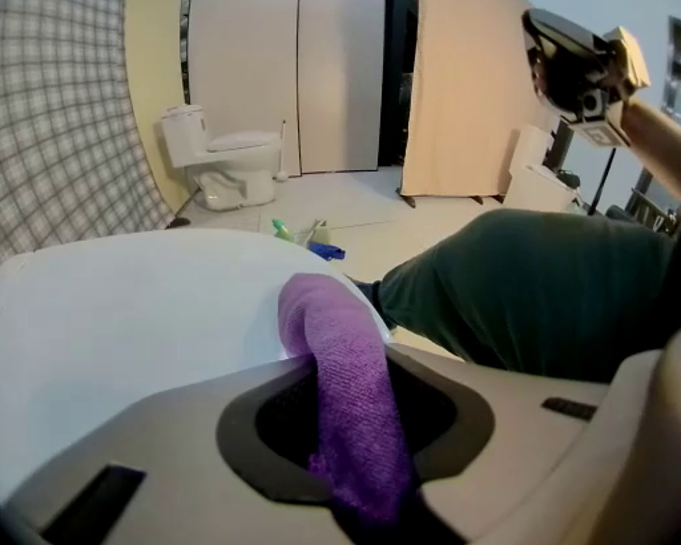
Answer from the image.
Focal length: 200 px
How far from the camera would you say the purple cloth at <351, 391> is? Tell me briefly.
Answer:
In camera coordinates, the purple cloth at <351, 391> has a depth of 0.08 m.
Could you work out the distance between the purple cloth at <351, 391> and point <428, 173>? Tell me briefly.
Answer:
The segment joining the purple cloth at <351, 391> and point <428, 173> has a length of 1.49 m.
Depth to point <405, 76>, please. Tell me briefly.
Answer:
The z-distance from the camera to point <405, 76> is 1.31 m.
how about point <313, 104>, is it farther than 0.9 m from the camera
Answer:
yes
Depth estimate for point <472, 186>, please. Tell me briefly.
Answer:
The estimated depth of point <472, 186> from the camera is 1.36 m.
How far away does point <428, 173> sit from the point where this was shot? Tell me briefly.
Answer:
Relative to the camera, point <428, 173> sits at a depth of 1.22 m.
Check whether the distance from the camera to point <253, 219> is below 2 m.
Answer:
yes
